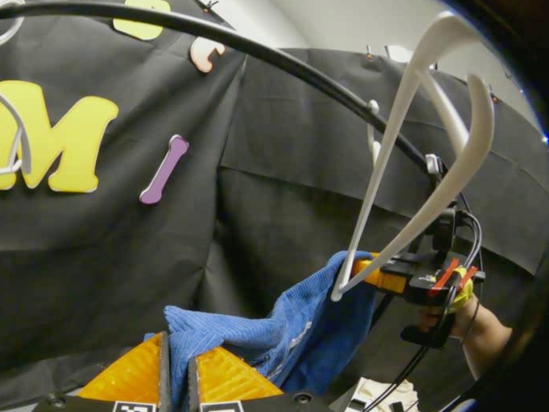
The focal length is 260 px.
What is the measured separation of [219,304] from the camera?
3.216 ft

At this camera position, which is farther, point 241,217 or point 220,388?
point 241,217

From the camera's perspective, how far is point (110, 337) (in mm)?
696

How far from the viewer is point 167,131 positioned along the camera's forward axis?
0.694 metres

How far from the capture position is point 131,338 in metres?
0.783

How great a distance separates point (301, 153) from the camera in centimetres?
88.0

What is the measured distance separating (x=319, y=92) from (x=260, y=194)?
0.508 meters

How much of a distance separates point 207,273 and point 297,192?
52.7 cm

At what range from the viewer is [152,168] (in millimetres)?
667

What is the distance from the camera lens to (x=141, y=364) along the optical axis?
0.255 ft

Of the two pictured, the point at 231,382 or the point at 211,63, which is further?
the point at 211,63

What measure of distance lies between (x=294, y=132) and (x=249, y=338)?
86.4 cm

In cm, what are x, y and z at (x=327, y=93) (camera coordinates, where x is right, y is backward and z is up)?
(5.6, -20.5, 11.0)

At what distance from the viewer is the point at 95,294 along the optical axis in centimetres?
58.7

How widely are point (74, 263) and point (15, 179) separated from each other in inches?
12.22

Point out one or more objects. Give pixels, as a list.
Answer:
- blue ribbed garment (284, 331)
- black clothes rail (181, 21)
- white plastic hanger (427, 148)

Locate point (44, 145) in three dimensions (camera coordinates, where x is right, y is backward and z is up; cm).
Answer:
(-45.6, -35.6, 16.5)

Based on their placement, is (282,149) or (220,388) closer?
(220,388)
